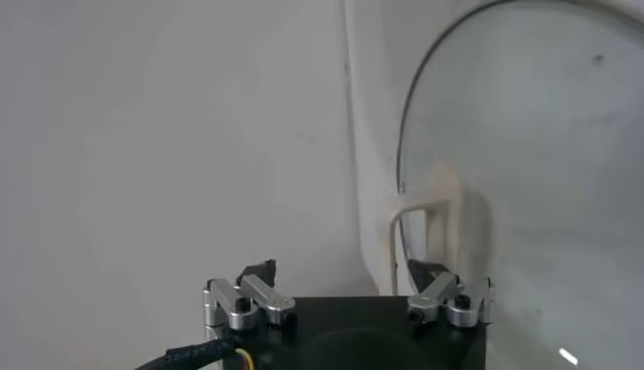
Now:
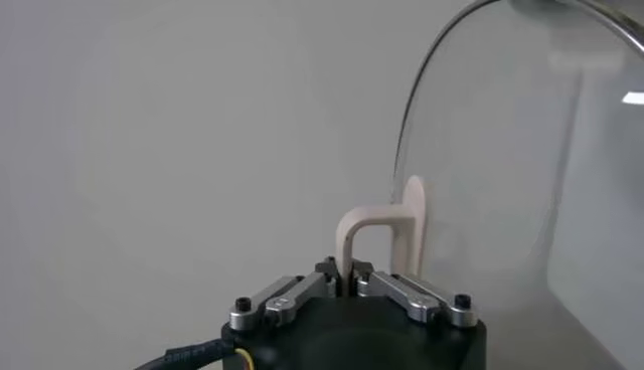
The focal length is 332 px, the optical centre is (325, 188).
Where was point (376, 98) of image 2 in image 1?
[137, 83]
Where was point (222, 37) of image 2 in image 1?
out of view
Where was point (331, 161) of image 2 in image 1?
[102, 160]
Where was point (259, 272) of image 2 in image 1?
[47, 300]
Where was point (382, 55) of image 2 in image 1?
[132, 35]
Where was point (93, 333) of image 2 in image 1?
out of view
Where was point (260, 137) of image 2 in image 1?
[3, 139]
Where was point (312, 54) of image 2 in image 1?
[46, 36]
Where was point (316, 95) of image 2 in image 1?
[63, 84]
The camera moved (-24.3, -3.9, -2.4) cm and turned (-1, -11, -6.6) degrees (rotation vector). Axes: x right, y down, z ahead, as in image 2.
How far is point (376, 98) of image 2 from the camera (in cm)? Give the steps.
Match in image 1: (137, 83)
Lens distortion: small
Without the rotation = (137, 83) rotated by (1, 11, 6.6) degrees = (225, 69)
Disparity in x = 225 - 376 = -151 px
Pixels from centre = 225 - 325 = -100 px
Depth = (focal length × move right - pixels from centre × move ahead) / disparity = (332 × (-24.3) - (-100) × (-2.4)) / (-151) = (-8067.6 - 240) / (-151) = -8307.6 / (-151) = 55.0 cm
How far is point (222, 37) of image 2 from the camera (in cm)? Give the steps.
Match in image 1: out of view, so can't triangulate
Depth ≈ 54.5 cm
